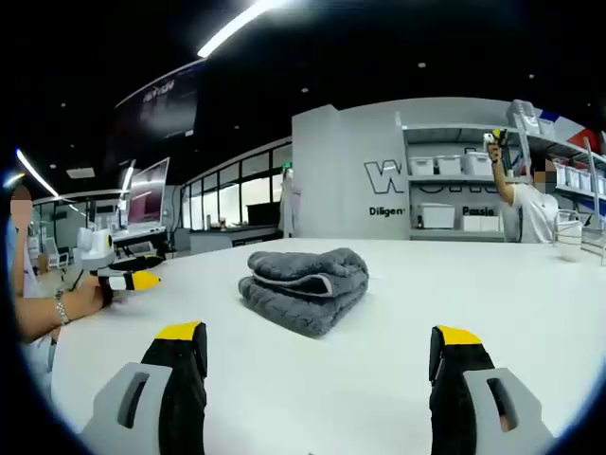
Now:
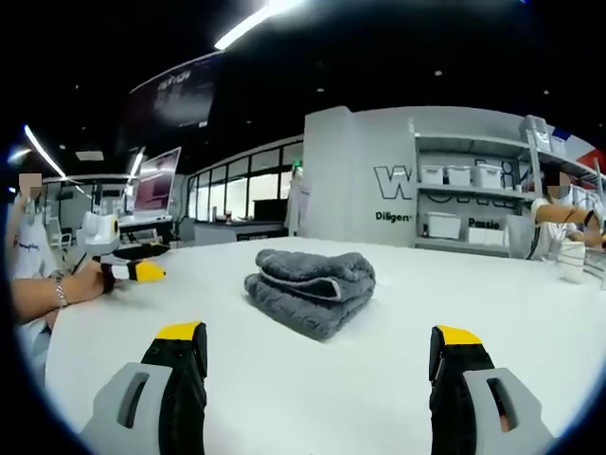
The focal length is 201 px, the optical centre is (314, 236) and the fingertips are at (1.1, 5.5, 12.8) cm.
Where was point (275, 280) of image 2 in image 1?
[267, 281]
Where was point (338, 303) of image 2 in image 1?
[330, 299]
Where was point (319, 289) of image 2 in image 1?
[310, 286]
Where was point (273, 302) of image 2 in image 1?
[266, 303]
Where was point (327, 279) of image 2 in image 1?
[317, 275]
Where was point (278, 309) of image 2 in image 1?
[272, 309]
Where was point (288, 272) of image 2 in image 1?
[279, 272]
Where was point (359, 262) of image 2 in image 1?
[349, 257]
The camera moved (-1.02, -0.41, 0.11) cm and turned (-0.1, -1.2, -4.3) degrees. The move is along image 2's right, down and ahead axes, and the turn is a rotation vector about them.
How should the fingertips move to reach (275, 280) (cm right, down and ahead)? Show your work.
Same point in image 1: (267, 281)
Lens distortion: small
Without the rotation = (267, 281) rotated by (0.1, 1.2, 4.3) degrees = (268, 277)
Shift in x = 268 - 275 = -7 px, too small to triangulate
Depth by eye ≈ 27.5 cm
Right of the camera ≈ -5.6 cm
Down from the camera ≈ 6.1 cm
Offset = (right, down, depth) - fingertips = (-5.6, 6.1, 27.5) - (1.1, 5.5, 12.8) = (-6.7, 0.6, 14.7) cm
Between the fingers? no
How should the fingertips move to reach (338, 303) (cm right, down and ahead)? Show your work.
Same point in image 1: (330, 299)
Lens distortion: small
Without the rotation = (330, 299) rotated by (0.1, 1.2, 4.3) degrees = (329, 300)
Shift in x = 329 - 338 = -9 px, too small to triangulate
Depth by eye ≈ 23.5 cm
Right of the camera ≈ 2.9 cm
Down from the camera ≈ 8.2 cm
Offset = (right, down, depth) - fingertips = (2.9, 8.2, 23.5) - (1.1, 5.5, 12.8) = (1.8, 2.7, 10.7) cm
Between the fingers? no
